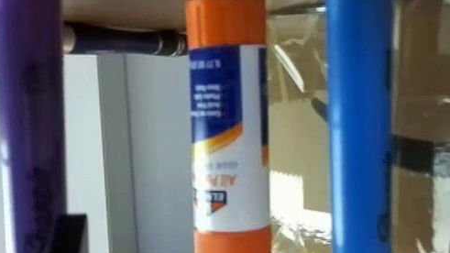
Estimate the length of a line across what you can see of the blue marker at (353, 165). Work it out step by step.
True span ≈ 1.7 cm
Edge pixels: (330, 166), (391, 165)
Span in the image = √((391 − 330)² + (166 − 165)²) = 61 px
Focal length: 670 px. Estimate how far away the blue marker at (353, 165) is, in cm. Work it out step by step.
Distance = focal length × true span / span in the image = 670 × 1.7 / 61 = 18.7 cm
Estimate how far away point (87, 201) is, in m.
2.430
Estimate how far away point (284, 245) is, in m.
0.280
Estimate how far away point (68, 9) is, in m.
0.233
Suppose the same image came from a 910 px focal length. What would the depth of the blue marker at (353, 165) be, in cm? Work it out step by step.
Distance = focal length × true span / span in the image = 910 × 1.7 / 61 = 25.4 cm
